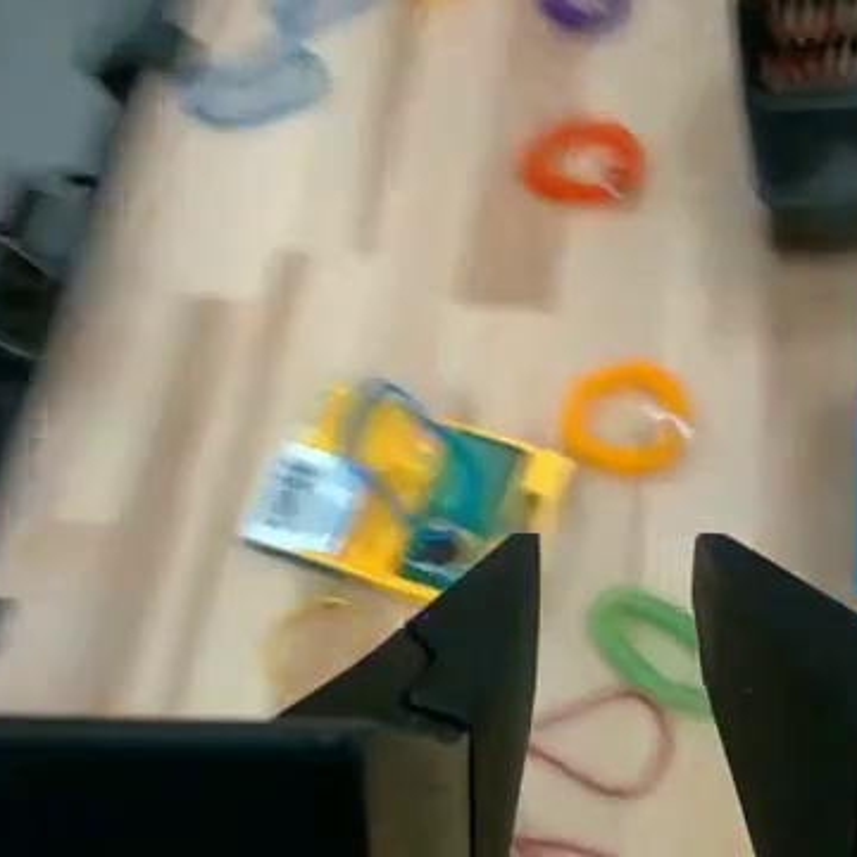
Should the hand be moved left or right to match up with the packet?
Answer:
Left
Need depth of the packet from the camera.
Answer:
29.7 cm
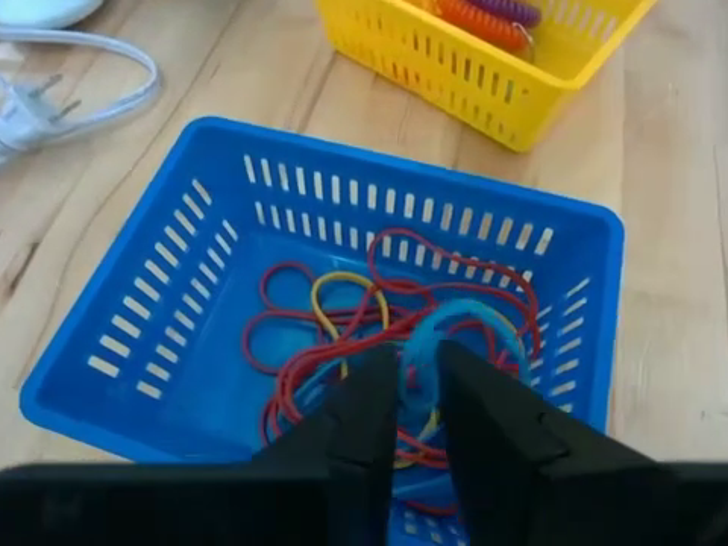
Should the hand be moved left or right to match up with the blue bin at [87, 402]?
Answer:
Left
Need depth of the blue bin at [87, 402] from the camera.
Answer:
14.6 cm
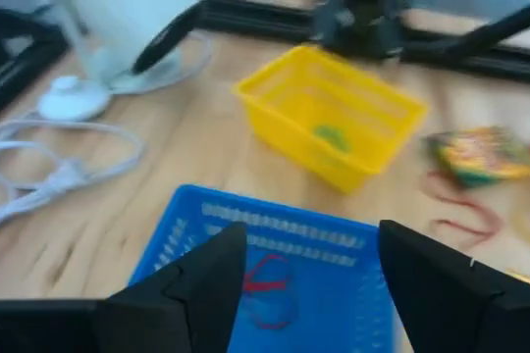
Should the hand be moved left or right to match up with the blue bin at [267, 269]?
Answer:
Left
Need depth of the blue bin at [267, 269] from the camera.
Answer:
24.8 cm
